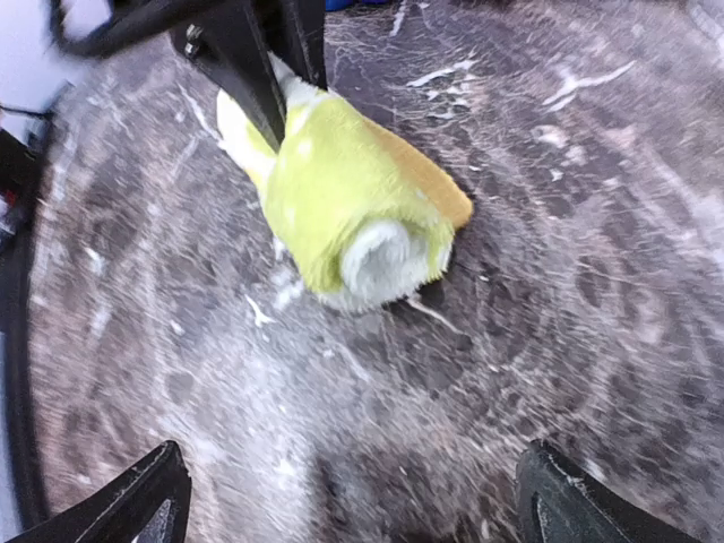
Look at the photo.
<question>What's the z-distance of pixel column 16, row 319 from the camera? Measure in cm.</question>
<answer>About 20.6 cm</answer>
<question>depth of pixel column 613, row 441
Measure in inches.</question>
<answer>About 4.0 in</answer>
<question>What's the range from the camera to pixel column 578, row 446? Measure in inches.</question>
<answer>About 4.1 in</answer>
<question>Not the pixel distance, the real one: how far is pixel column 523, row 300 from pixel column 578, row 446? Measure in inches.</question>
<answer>About 2.2 in</answer>
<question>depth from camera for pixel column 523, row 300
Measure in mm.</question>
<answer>About 131 mm</answer>
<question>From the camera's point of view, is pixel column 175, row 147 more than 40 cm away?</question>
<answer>No</answer>
